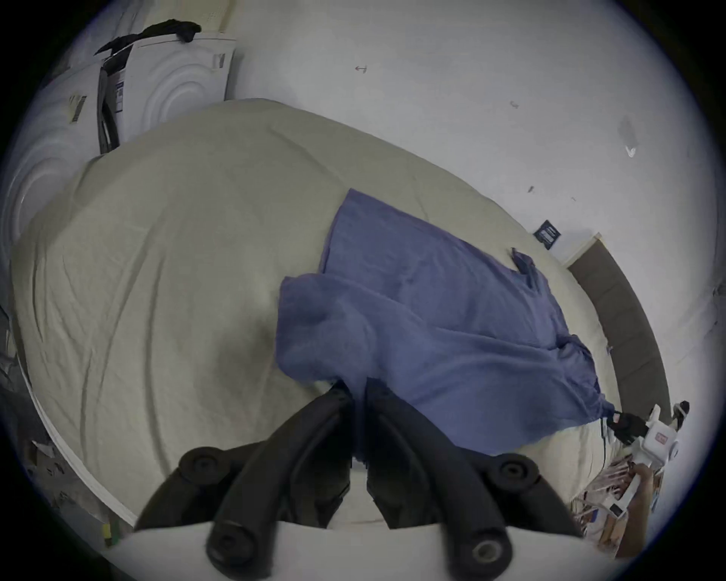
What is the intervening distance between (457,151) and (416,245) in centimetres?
80.2

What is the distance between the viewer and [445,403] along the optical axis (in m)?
0.183

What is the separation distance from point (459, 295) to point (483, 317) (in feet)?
0.163

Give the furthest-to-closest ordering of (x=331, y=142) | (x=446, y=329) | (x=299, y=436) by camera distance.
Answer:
1. (x=331, y=142)
2. (x=446, y=329)
3. (x=299, y=436)

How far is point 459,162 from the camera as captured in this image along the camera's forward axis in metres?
0.807

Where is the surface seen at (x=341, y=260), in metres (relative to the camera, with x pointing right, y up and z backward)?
(-0.026, 0.036, -0.244)

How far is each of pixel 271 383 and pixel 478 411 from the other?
0.700 feet

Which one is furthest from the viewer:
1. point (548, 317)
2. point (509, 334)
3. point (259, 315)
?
point (548, 317)

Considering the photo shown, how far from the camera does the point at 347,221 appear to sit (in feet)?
0.951

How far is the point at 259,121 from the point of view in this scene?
0.432 metres

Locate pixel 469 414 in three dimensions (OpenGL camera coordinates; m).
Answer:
(0.112, -0.131, -0.186)

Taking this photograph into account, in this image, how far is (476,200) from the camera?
2.213ft

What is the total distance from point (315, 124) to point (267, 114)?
0.170m

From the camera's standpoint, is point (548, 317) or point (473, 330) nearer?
point (473, 330)

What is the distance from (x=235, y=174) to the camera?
0.267m

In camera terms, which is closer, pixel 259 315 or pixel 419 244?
pixel 259 315

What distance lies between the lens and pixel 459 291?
0.295 m

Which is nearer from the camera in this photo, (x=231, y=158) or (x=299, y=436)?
(x=299, y=436)

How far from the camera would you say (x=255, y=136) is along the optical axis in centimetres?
36.5

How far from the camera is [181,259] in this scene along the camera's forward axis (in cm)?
16.9

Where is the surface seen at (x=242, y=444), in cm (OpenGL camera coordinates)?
(-8.8, -11.2, -11.5)

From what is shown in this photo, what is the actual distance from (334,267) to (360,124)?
892mm

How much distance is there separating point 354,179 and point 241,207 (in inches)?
8.87
